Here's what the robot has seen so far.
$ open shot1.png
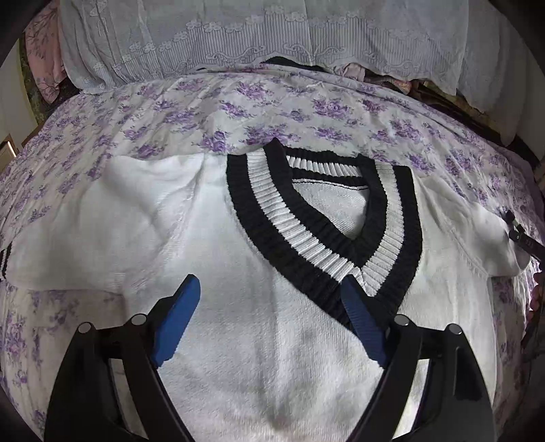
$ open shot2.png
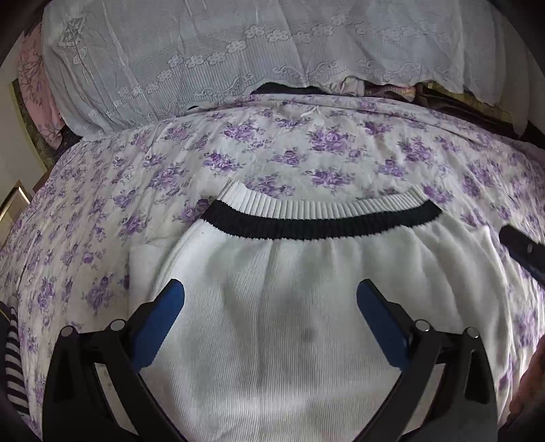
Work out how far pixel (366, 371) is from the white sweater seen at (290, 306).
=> 8.0 cm
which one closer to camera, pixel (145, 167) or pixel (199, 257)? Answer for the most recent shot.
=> pixel (199, 257)
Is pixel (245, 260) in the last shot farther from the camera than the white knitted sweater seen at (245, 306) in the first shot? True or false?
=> true
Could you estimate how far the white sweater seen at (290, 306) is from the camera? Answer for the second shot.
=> 15.1 cm
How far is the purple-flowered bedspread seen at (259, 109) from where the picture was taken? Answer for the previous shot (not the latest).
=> 32.9 cm
